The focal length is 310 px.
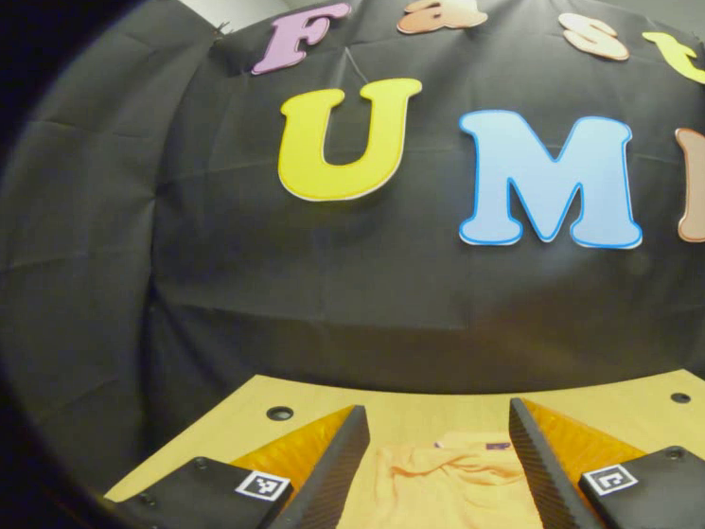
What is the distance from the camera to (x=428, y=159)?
0.56m

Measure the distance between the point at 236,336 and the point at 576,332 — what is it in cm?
80.3

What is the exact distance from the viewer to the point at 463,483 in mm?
296

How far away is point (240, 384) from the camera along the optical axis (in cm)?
75.9

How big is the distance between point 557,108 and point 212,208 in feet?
2.84

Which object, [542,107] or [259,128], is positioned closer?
[542,107]

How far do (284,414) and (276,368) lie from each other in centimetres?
18.1

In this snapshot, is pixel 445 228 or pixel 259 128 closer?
pixel 445 228

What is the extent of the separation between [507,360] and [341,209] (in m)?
0.50

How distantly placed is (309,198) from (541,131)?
1.690 feet

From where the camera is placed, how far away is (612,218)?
15.80 inches

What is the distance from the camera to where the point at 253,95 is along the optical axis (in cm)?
73.1

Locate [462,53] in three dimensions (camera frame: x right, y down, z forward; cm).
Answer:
(20.8, -57.8, 51.9)

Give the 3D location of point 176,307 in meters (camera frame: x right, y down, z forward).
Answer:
(-0.557, 0.135, 0.813)

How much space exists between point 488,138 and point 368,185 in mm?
266

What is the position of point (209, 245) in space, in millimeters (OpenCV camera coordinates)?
(-391, -59, 751)

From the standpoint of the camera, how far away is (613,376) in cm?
44.3

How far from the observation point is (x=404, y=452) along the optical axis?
38.6cm

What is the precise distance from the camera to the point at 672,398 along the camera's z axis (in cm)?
29.2

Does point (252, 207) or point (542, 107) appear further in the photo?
point (252, 207)

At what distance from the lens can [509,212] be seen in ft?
1.62
